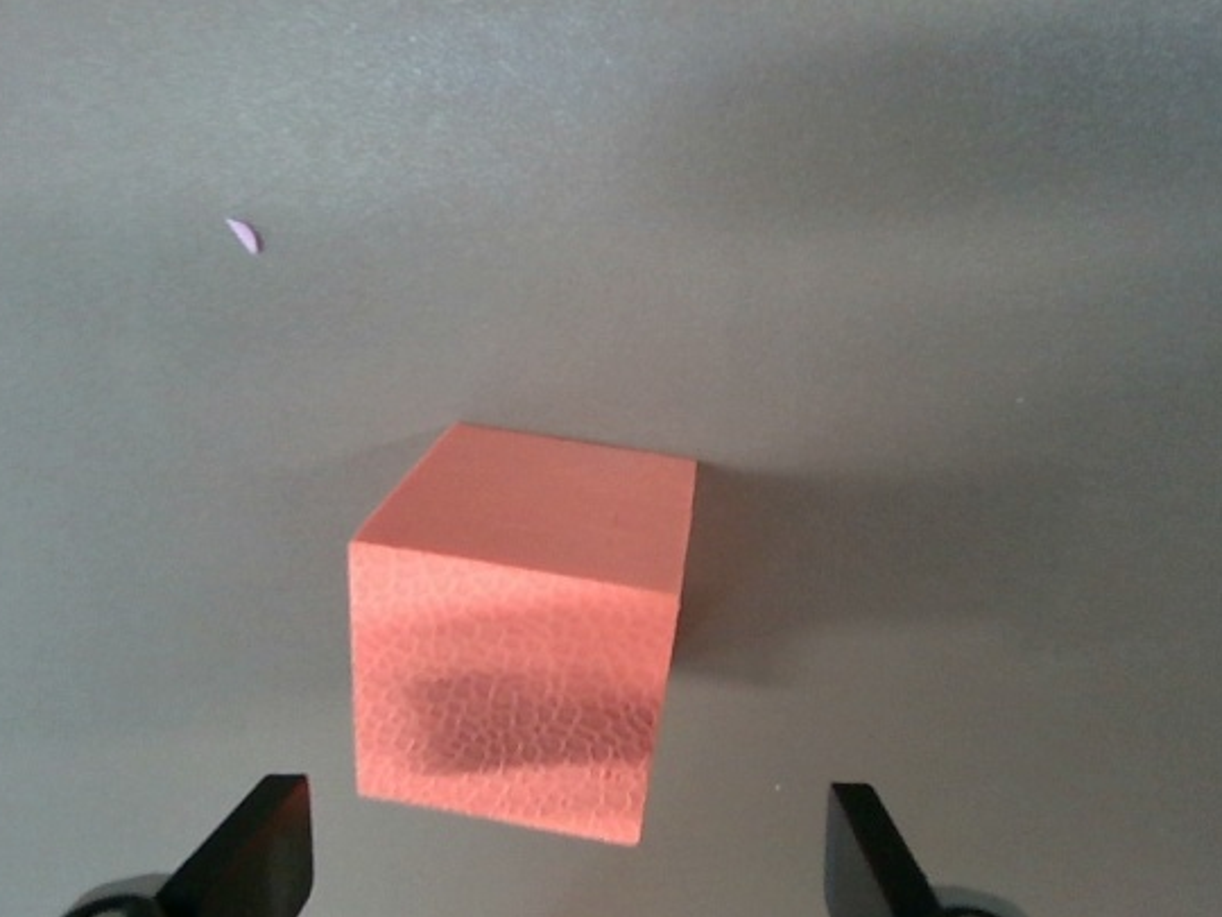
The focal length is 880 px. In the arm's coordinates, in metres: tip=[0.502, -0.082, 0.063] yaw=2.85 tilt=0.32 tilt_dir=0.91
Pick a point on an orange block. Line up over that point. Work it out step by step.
Orange block: at (519, 569)
Spot straight below the gripper: (570, 823)
Gap right in the image: about -0.007 m
Gap up in the image: about 0.053 m
Image right, in the arm's axes = (cos(yaw), sin(yaw)) = (cos(2.85), sin(2.85)) = (-0.958, 0.287)
Image up, in the arm's axes = (-sin(yaw), cos(yaw)) = (-0.287, -0.958)
Move = gap right * image right + gap up * image up = -0.007 * (-0.958, 0.287) + 0.053 * (-0.287, -0.958) = (-0.009, -0.053) m
Goal = tip + move = (0.502, -0.082) + (-0.009, -0.053) = (0.493, -0.135) m
Length of the move = sqrt((-0.009)^2 + (-0.053)^2) = 0.054 m
Lined up before moving (within 0.02 m)? 0.054 >= 0.02, so no
